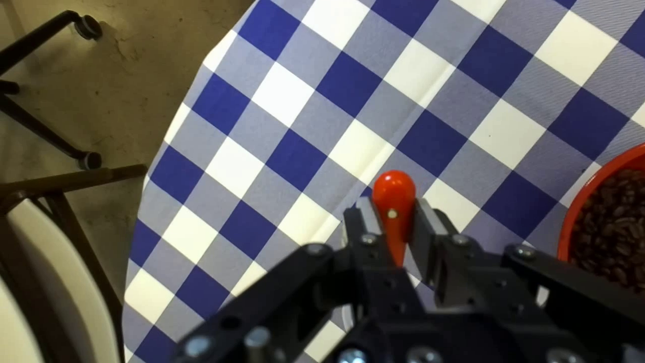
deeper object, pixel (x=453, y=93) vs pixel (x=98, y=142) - pixel (x=98, y=142)
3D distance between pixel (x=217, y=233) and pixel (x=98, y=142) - 107.5 cm
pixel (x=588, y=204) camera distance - 27.9 cm
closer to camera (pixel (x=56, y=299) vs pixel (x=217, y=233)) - pixel (x=217, y=233)
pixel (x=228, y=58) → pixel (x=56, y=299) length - 69.1 cm
